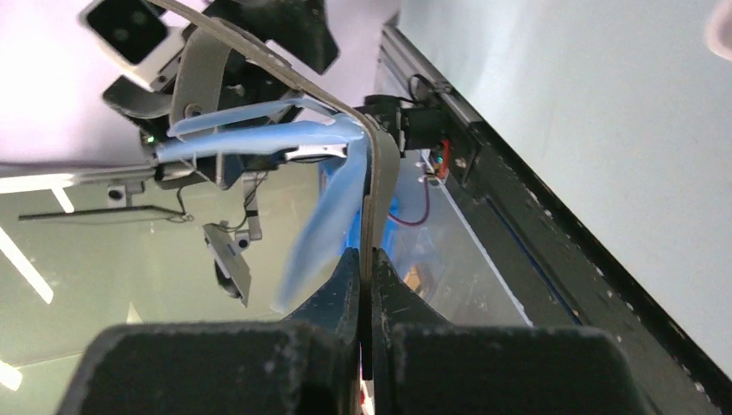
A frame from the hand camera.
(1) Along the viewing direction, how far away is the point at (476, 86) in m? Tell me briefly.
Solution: The depth is 0.479 meters.
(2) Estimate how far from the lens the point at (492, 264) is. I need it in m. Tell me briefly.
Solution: 0.486 meters, roughly.
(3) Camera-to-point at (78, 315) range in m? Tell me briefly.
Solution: Depth: 1.289 meters.
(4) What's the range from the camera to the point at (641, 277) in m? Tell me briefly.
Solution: I'd say 0.297 meters.
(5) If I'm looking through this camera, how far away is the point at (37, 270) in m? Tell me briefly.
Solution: 1.100 meters, roughly.
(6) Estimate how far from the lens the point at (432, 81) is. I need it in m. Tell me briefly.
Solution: Estimated at 0.585 meters.
